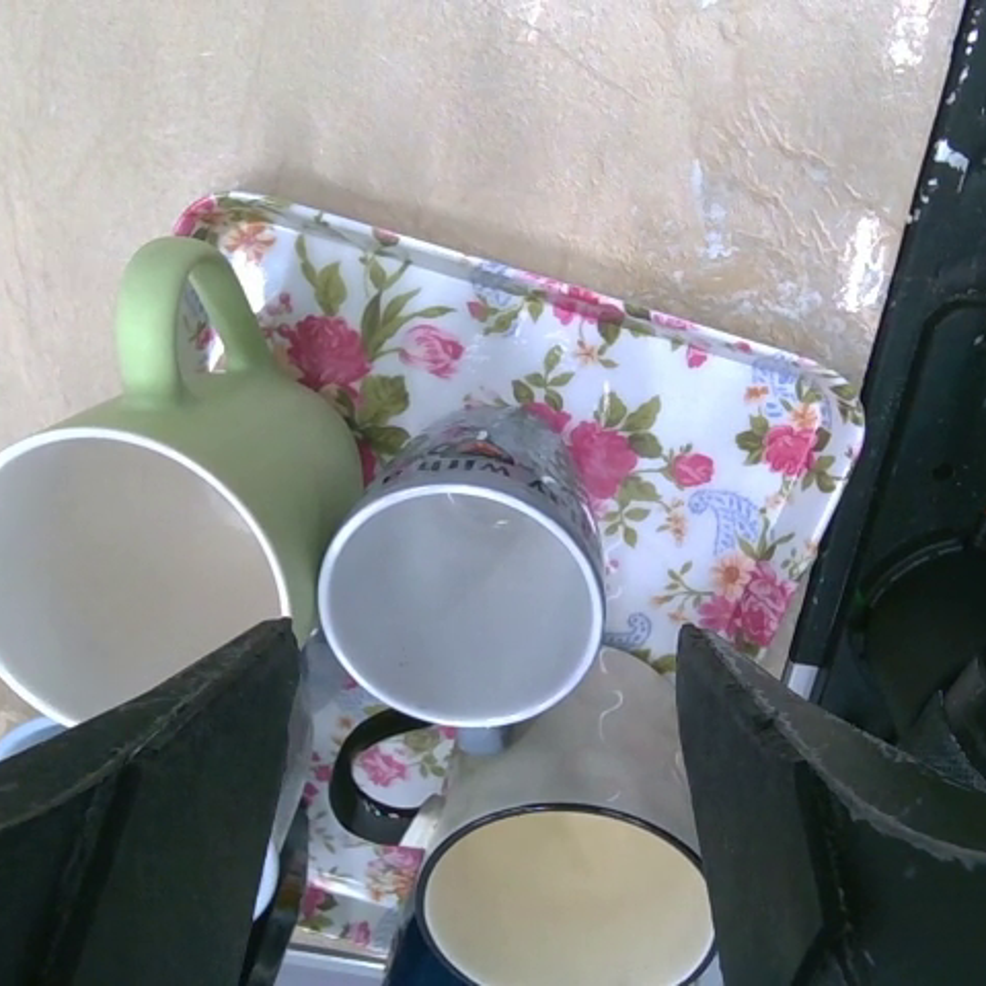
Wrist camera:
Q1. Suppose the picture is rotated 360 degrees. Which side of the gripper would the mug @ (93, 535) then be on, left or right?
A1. left

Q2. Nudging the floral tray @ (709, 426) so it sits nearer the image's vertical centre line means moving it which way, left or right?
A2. left

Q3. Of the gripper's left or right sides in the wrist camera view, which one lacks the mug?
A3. right

